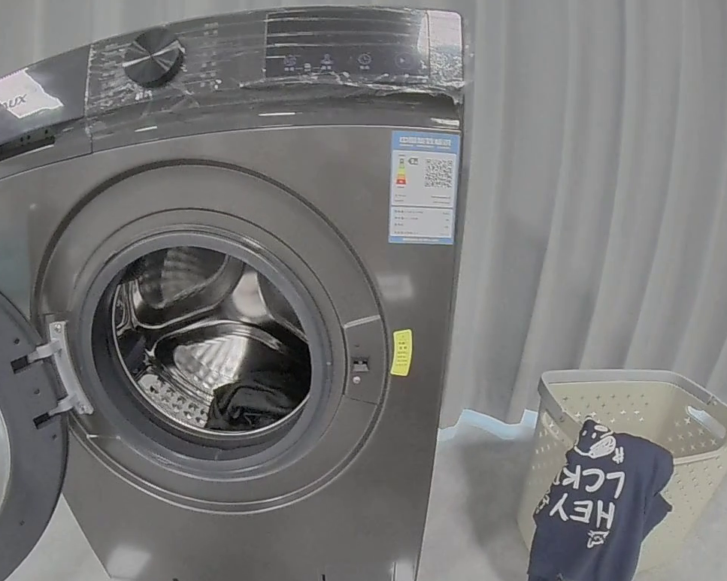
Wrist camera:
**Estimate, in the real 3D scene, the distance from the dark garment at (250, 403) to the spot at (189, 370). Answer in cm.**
24.5

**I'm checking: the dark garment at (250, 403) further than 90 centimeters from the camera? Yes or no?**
No.

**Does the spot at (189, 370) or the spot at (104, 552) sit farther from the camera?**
spot at (189, 370)

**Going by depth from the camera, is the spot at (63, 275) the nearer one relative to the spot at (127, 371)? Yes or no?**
Yes.

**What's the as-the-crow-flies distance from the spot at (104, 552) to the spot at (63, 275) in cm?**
49.5

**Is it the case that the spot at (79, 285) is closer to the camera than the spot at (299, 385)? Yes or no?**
Yes.

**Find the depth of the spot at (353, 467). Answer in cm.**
46.5

